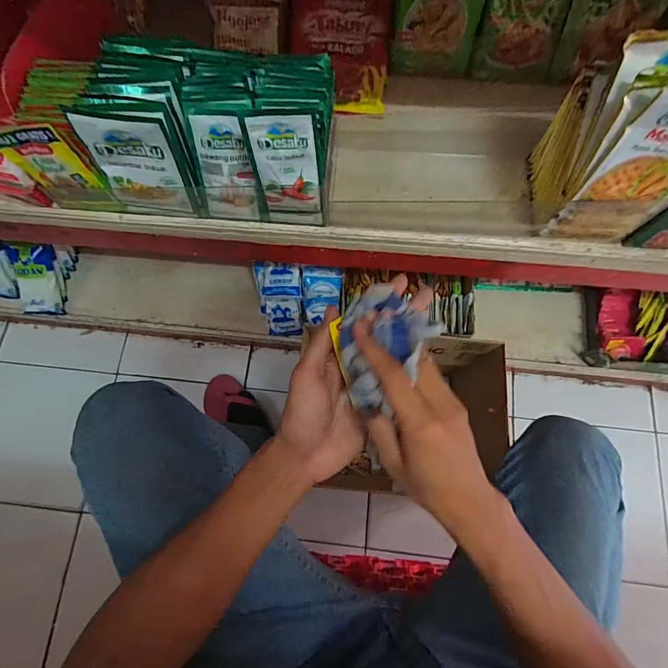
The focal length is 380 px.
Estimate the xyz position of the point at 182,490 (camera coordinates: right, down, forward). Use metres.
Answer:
(-0.148, 0.152, 0.358)

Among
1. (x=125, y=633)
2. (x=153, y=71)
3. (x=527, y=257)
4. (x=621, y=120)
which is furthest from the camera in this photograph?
(x=527, y=257)

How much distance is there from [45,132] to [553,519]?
2.135 ft

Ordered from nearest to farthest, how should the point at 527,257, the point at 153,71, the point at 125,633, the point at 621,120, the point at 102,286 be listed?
the point at 125,633, the point at 621,120, the point at 153,71, the point at 527,257, the point at 102,286

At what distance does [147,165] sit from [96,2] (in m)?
0.243

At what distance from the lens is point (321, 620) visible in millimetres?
372

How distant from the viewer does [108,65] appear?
14.09 inches

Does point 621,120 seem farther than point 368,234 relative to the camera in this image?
No

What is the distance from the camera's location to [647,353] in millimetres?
749

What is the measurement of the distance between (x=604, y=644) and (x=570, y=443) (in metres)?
0.266

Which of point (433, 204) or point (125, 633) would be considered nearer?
point (125, 633)

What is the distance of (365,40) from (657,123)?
0.319 meters

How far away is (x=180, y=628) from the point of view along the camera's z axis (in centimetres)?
27.7

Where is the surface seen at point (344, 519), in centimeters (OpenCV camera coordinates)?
(1.9, 38.6, 77.1)

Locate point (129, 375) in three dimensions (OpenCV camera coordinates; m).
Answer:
(-0.471, 0.098, 0.859)

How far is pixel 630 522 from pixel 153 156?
107.1 cm

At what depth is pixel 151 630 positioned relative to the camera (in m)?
0.267

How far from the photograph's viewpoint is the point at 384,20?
0.455 meters

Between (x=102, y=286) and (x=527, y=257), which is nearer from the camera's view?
(x=527, y=257)

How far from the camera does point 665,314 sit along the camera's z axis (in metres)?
0.746

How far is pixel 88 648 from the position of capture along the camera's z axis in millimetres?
266

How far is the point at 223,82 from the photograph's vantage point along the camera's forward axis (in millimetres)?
357

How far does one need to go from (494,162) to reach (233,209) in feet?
0.977
